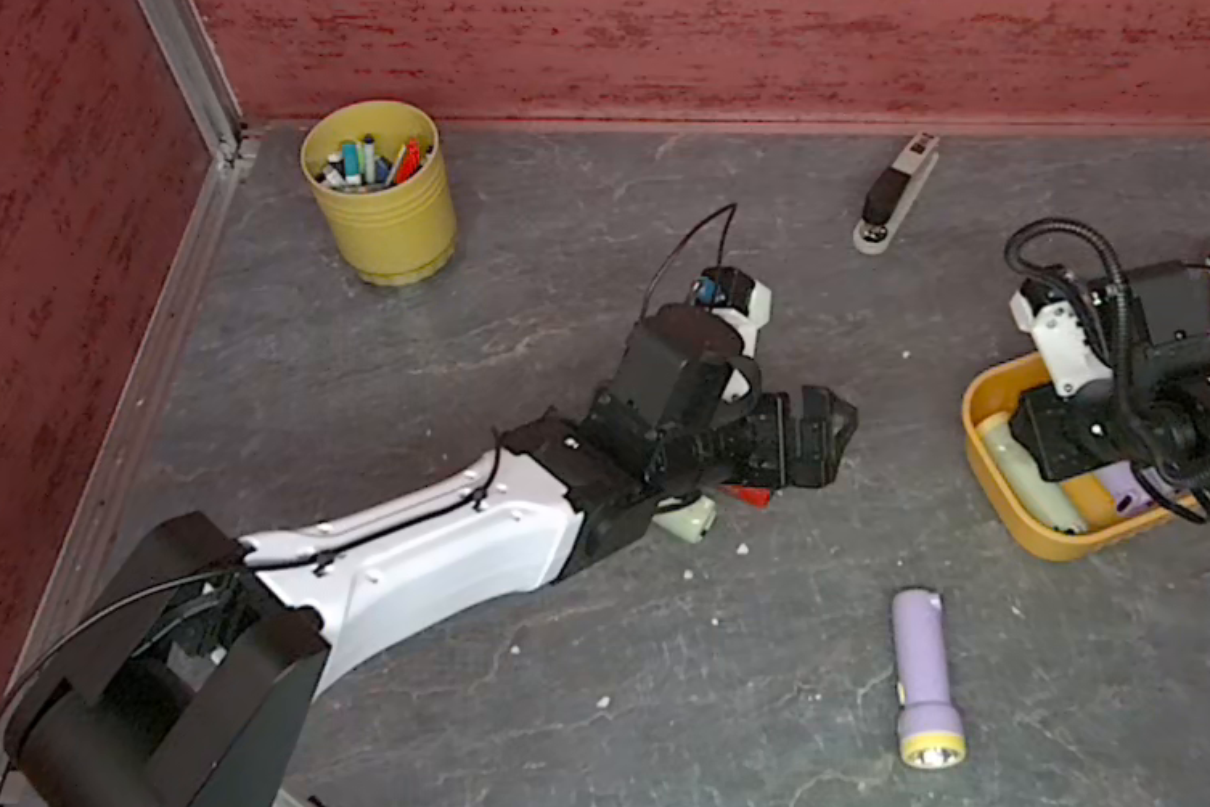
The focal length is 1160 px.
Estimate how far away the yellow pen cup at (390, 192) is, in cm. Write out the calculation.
Actual span ≈ 17.3 cm
Edge pixels: (352, 103), (429, 282)
Span in pixels = √((429 − 352)² + (282 − 103)²) = 195 px
Distance from the camera = focal length × actual span ÷ span in pixels = 1160 × 17.3 ÷ 195 = 102.9 cm
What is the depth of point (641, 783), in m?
0.83
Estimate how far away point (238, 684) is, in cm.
43.9
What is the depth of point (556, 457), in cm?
64.5
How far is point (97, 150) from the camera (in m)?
1.03
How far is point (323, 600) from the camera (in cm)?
47.8
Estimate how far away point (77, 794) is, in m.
0.45
